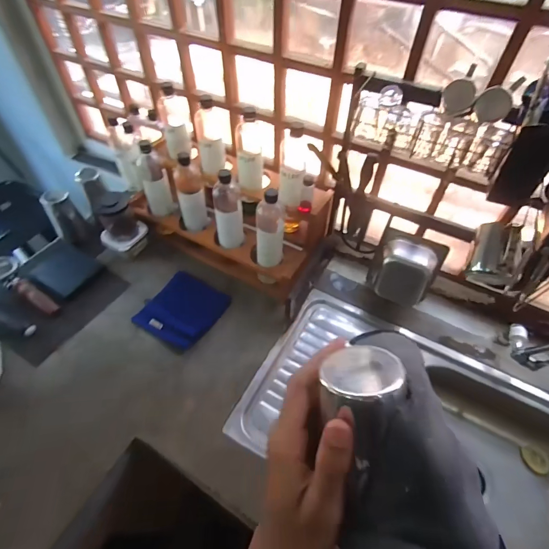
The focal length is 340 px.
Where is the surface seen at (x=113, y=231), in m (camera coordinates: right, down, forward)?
(-0.448, -0.120, 0.938)

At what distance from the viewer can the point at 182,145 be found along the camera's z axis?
937 mm

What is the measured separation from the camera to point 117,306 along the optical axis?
0.89 metres

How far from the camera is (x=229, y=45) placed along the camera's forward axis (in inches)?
29.02

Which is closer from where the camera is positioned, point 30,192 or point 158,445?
point 158,445

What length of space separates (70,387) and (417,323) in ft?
2.72

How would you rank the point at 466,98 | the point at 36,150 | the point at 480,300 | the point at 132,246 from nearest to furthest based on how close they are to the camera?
the point at 466,98
the point at 480,300
the point at 132,246
the point at 36,150

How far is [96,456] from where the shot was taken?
69.7 centimetres

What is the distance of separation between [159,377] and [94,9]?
941 mm

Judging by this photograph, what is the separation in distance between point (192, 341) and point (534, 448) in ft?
2.81

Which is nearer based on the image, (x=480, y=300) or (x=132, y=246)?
(x=480, y=300)

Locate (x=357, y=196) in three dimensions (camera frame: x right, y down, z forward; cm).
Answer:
(19.2, -18.0, 77.8)

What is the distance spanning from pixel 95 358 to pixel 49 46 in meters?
0.99

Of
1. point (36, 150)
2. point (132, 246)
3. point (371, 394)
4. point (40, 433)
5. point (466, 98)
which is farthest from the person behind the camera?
point (36, 150)

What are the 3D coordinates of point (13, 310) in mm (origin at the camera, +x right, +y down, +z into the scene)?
(-659, 92, 850)

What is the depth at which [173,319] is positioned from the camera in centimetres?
84.3

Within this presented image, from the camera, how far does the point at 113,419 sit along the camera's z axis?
0.74 meters

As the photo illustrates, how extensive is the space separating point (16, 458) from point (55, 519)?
0.14 m

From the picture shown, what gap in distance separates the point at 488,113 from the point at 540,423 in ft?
2.47

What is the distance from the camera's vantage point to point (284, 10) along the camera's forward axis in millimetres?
633

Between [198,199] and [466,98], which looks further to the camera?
[198,199]

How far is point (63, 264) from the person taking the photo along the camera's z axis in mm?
1020

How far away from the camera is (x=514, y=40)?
49.1cm
